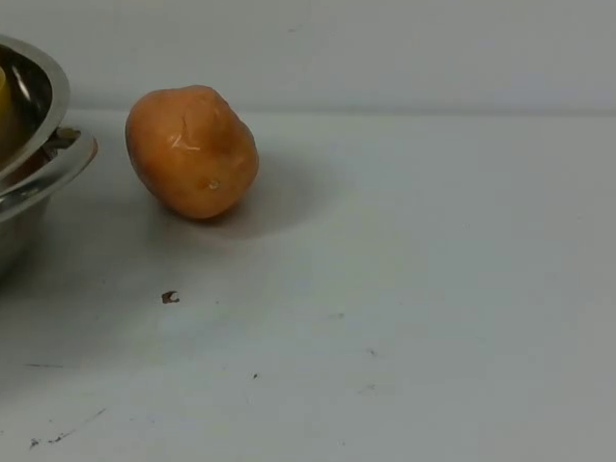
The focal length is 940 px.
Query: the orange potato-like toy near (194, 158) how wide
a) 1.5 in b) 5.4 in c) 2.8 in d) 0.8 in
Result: c) 2.8 in
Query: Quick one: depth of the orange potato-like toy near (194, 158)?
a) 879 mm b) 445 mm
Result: b) 445 mm
